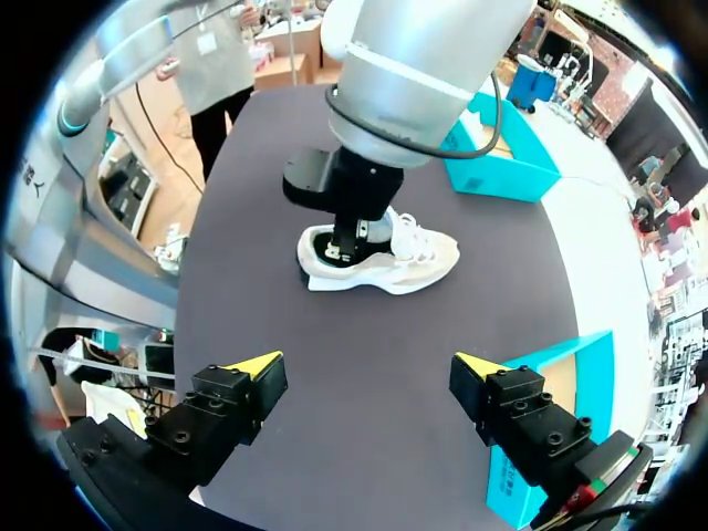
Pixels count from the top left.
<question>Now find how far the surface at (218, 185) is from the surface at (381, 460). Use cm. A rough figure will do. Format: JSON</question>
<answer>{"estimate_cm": 72}</answer>
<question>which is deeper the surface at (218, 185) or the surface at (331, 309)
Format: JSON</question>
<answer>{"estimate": "surface at (218, 185)"}</answer>
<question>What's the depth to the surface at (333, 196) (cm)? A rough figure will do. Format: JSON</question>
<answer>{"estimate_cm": 21}</answer>
